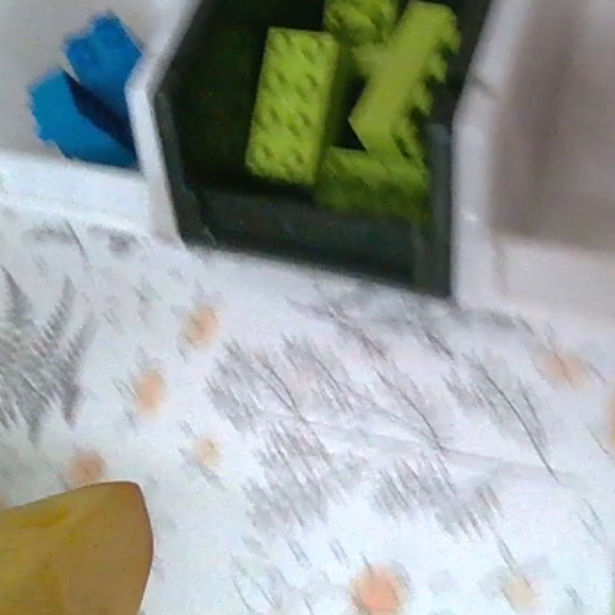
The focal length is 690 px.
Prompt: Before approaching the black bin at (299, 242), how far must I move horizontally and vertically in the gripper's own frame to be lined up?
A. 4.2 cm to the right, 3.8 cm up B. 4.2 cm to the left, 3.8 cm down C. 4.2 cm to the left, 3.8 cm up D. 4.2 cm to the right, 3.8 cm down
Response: B

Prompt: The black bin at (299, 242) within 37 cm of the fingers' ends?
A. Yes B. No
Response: A

